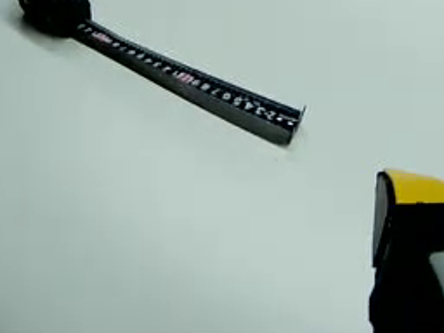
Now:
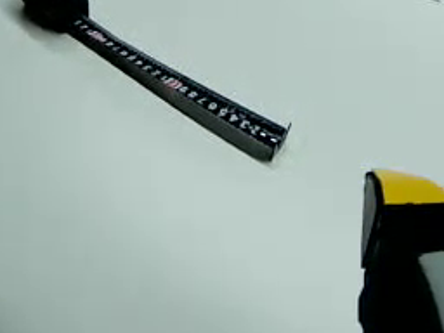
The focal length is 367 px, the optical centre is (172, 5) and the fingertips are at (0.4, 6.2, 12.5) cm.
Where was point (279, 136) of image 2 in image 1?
[295, 119]
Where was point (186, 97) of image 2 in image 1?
[199, 90]
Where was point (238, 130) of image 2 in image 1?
[254, 117]
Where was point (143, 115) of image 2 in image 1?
[151, 111]
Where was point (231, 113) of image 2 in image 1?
[245, 101]
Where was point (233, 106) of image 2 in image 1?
[247, 95]
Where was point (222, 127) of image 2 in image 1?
[237, 115]
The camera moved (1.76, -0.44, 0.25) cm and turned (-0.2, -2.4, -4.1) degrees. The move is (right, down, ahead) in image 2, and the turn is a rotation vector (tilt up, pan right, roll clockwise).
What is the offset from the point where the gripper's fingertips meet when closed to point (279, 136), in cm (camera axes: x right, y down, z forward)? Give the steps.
Same point in image 1: (295, 119)
Lens distortion: large, but it mostly cancels out here
Without the rotation = (295, 119) rotated by (0.2, 2.4, 4.1) degrees = (304, 128)
Shift in x = 304 − 279 = 25 px
Pixels from centre = 304 − 172 = 132 px
Depth = (focal length × move right − pixels from centre × move ahead) / shift = (367 × 1.76 − 132 × 0.25) / 25 = (645.92 − 33) / 25 = 612.92 / 25 = 24.5 cm
Right of the camera ≈ 7.7 cm
Down from the camera ≈ 9.5 cm
From the fingertips = (right, down, depth) − fingertips = (7.7, 9.5, 24.5) − (0.4, 6.2, 12.5) = (7.3, 3.3, 12.0) cm
Between the fingers? no
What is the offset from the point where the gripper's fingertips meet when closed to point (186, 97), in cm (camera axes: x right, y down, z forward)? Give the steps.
Same point in image 1: (199, 90)
Lens distortion: small
Without the rotation = (199, 90) rotated by (0.2, 2.4, 4.1) degrees = (208, 91)
Shift in x = 208 − 186 = 22 px
Pixels from centre = 208 − 172 = 36 px
Depth = (focal length × move right − pixels from centre × move ahead) / shift = (367 × 1.76 − 36 × 0.25) / 22 = (645.92 − 9) / 22 = 636.92 / 22 = 29.0 cm
Right of the camera ≈ 1.1 cm
Down from the camera ≈ 7.5 cm
From the fingertips = (right, down, depth) − fingertips = (1.1, 7.5, 29.0) − (0.4, 6.2, 12.5) = (0.7, 1.3, 16.5) cm
Between the fingers? no
